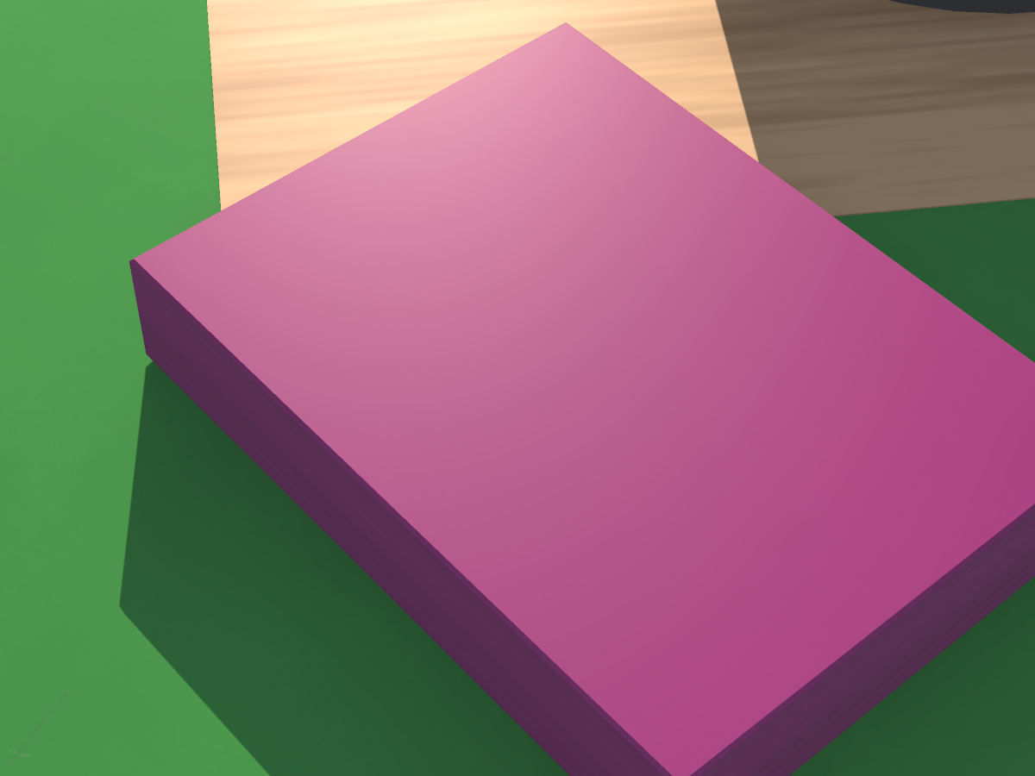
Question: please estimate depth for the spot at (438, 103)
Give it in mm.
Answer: roughly 472 mm

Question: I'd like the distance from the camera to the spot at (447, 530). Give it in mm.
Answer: roughly 391 mm

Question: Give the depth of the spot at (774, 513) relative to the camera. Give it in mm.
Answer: roughly 395 mm

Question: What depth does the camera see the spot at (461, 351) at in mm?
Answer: roughly 421 mm

